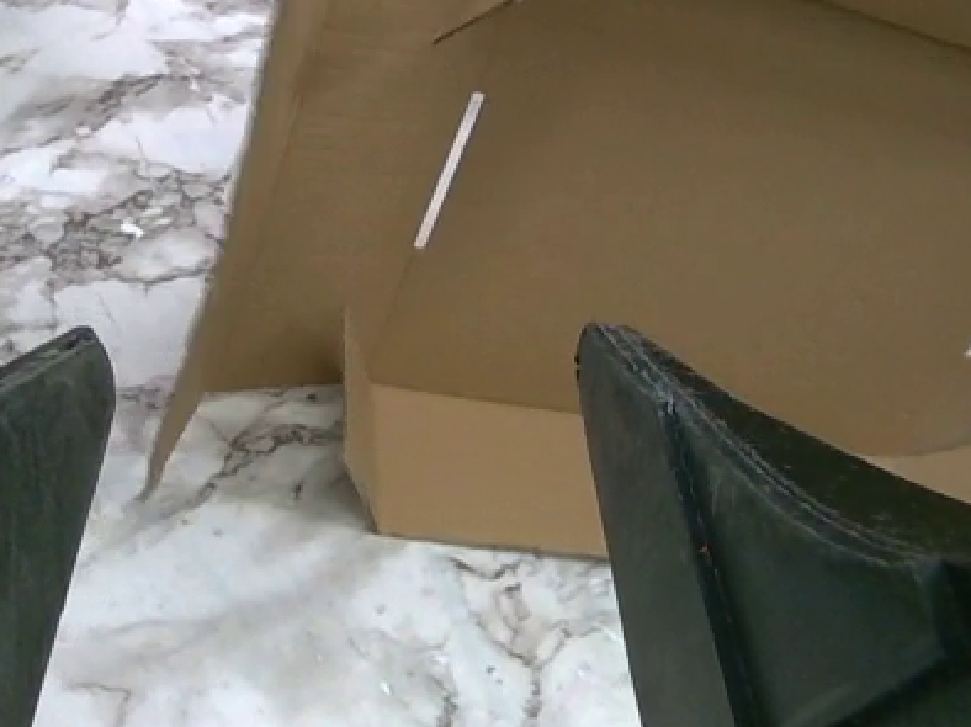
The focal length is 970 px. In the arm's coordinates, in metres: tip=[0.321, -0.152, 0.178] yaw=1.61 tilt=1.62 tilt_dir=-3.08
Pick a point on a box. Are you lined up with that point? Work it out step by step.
Box: at (794, 102)
Spot straight below the gripper: (95, 680)
Gap right in the picture: about 0.169 m
Gap up in the picture: about 0.166 m
Picture right, in the arm's axes = (cos(yaw), sin(yaw)) = (cos(1.61), sin(1.61)) = (-0.039, 0.999)
Picture up, in the arm's axes = (-sin(yaw), cos(yaw)) = (-0.999, -0.039)
Move = gap right * picture right + gap up * picture up = 0.169 * (-0.039, 0.999) + 0.166 * (-0.999, -0.039) = (-0.172, 0.162) m
Goal = tip + move = (0.321, -0.152) + (-0.172, 0.162) = (0.149, 0.010) m
Distance to move = sqrt((-0.172)^2 + 0.162^2) = 0.236 m
Lined up (within 0.02 m)? 0.236 >= 0.02, so no
